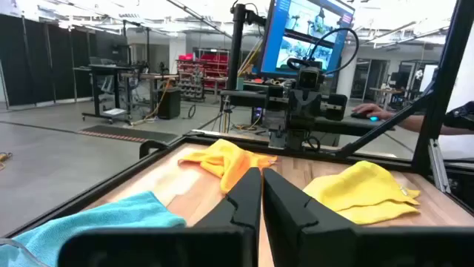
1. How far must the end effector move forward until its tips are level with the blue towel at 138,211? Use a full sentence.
For the fingertips to be even with the blue towel at 138,211, the arm must advance 15.6 centimetres.
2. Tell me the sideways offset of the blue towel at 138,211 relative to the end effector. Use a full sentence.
The arm's lateral step to align the jaws with the blue towel at 138,211 is 13.9 centimetres to the left.
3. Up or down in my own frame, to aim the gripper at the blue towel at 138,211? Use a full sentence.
In gripper coordinates, the vertical direction toward the blue towel at 138,211 is down.
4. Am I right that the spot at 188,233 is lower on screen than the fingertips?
Yes.
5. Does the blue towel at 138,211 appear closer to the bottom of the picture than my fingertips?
Yes.
